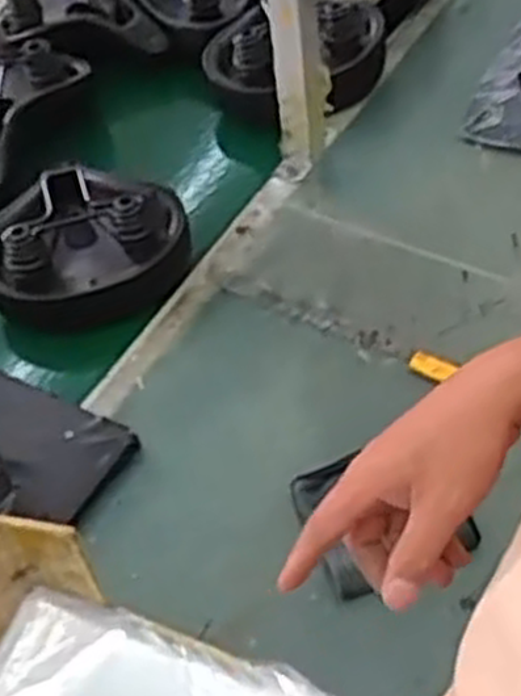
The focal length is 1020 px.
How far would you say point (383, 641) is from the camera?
2.938ft

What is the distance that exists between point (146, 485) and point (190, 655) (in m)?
0.24

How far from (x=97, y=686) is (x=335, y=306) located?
0.50m

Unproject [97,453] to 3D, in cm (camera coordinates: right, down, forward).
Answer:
(-16.3, 10.7, 104.0)

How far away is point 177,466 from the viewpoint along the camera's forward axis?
104.4 centimetres

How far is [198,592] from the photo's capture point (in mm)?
943

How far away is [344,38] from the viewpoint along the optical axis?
1314 mm

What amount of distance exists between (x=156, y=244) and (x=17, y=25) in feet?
1.57

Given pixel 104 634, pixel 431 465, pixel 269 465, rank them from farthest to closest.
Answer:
1. pixel 269 465
2. pixel 104 634
3. pixel 431 465

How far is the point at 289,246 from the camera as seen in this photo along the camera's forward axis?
1205mm

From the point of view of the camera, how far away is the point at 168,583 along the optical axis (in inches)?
37.62

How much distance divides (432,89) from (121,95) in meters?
0.41

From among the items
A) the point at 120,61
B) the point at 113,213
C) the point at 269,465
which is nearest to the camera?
the point at 269,465

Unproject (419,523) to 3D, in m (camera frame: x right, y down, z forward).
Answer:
(0.087, 0.096, 0.550)

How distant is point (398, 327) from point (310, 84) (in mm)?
316

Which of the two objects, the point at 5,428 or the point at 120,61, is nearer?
the point at 5,428

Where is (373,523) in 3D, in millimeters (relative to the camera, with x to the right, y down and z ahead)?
(67, 105, 601)

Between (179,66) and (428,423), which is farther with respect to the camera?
(179,66)

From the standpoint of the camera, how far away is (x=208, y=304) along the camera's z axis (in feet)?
3.79

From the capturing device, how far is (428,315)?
111.8cm

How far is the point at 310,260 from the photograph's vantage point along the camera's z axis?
3.901ft

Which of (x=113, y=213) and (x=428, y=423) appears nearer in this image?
(x=428, y=423)

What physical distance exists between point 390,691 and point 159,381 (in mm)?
415
